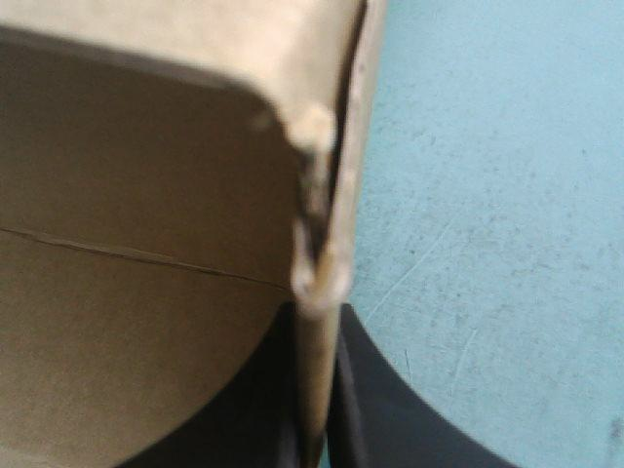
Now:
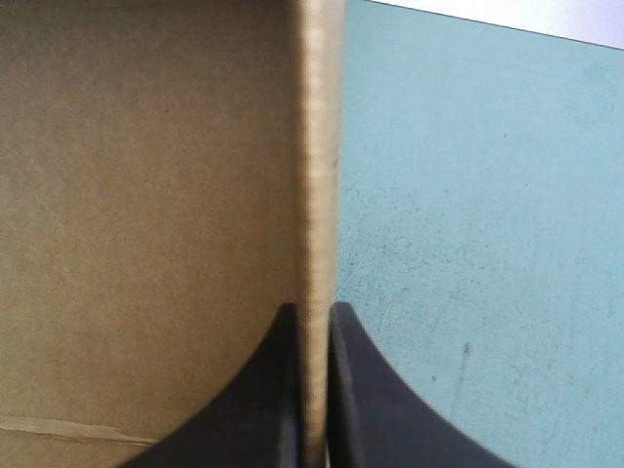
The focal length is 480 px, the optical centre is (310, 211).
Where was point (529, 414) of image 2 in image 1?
out of view
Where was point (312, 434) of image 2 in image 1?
moved
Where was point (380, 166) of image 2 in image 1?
[473, 102]
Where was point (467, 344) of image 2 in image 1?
[617, 422]
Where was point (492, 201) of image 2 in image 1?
out of view
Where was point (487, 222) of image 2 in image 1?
out of view
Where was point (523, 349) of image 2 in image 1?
out of view
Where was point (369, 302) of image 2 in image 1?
[438, 322]
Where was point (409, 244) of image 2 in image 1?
[516, 230]
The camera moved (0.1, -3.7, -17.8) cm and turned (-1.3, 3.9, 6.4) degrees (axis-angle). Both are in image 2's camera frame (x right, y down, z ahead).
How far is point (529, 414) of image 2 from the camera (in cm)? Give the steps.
Match in image 1: out of view, so can't triangulate
Depth by eye ≈ 38.8 cm
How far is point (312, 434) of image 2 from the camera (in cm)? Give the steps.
Match in image 1: it moved, so can't triangulate
Depth by eye ≈ 9.4 cm
